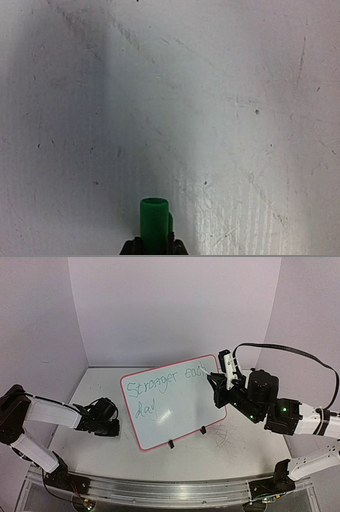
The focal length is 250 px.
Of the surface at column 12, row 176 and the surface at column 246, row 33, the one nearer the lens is the surface at column 12, row 176.
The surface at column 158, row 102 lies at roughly 10.8 cm from the camera.
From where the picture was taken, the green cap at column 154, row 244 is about 8.5 cm away.
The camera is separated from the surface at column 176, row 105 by 11.0 cm.
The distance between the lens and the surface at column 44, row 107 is 9.9 cm.
